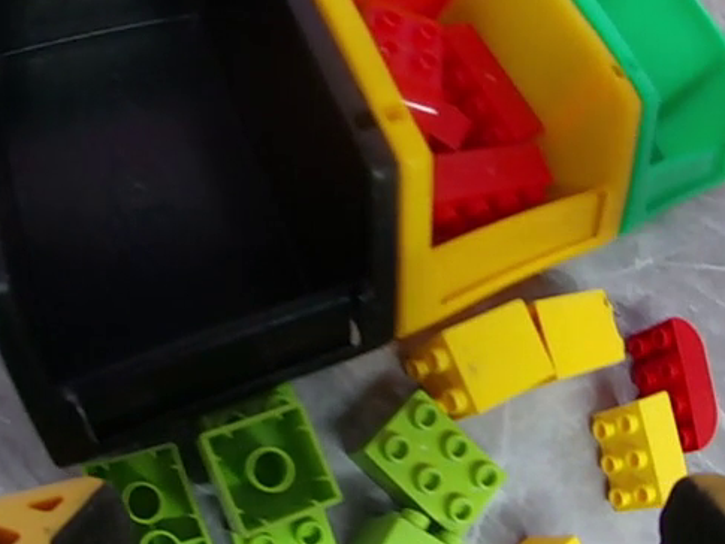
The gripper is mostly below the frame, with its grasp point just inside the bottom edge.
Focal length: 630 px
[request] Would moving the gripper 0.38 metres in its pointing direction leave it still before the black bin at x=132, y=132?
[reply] No.
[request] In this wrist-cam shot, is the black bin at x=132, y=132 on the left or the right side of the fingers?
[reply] left
